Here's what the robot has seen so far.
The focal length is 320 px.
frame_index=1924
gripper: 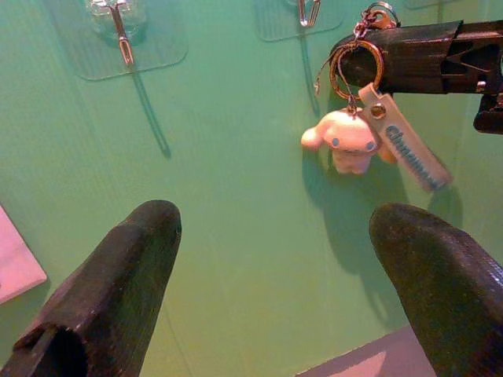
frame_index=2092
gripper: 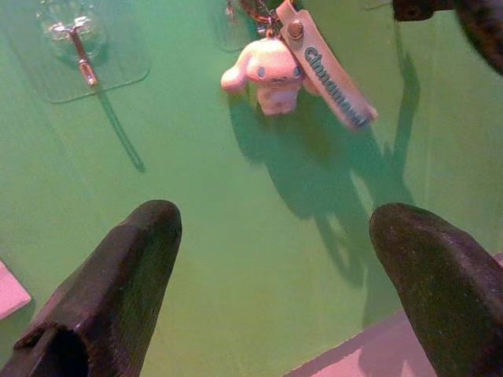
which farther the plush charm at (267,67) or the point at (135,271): the plush charm at (267,67)
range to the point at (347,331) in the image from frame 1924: 31.6 cm
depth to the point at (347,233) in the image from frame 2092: 26.4 cm
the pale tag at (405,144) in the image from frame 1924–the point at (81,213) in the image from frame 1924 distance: 17.9 cm
